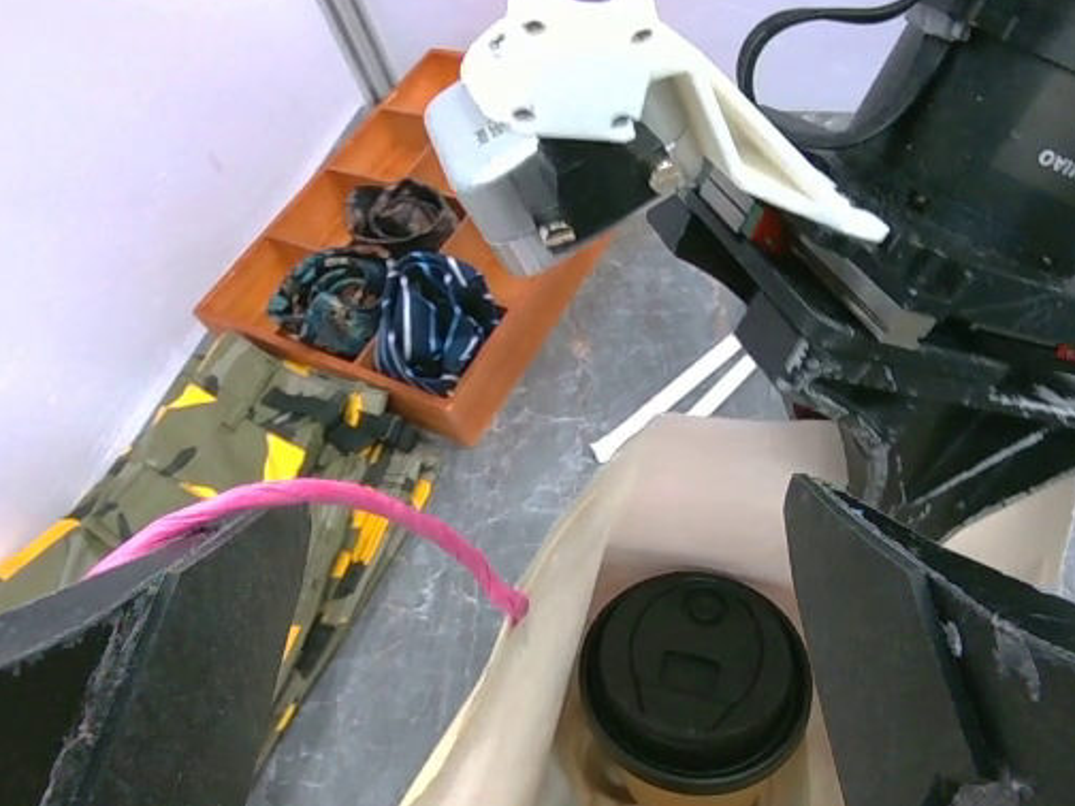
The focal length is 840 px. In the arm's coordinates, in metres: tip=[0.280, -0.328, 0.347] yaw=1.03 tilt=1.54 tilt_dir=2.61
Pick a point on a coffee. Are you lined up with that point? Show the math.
Coffee: at (696, 681)
Spot straight below the gripper: (698, 777)
Offset right in the picture ≈ 0.004 m
Offset up in the picture ≈ 0.032 m
Picture right, in the arm's axes = (cos(yaw), sin(yaw)) = (cos(1.03), sin(1.03)) = (0.515, 0.857)
Picture up, in the arm's axes = (-sin(yaw), cos(yaw)) = (-0.857, 0.515)
Move = offset right × picture right + offset up × picture up = 0.004 × (0.515, 0.857) + 0.032 × (-0.857, 0.515) = (-0.025, 0.020) m
Goal = tip + move = (0.280, -0.328) + (-0.025, 0.020) = (0.255, -0.308) m
Length of the move = √((-0.025)² + 0.020²) = 0.032 m
Lined up (within 0.02 m)? 0.032 ≥ 0.02, so no
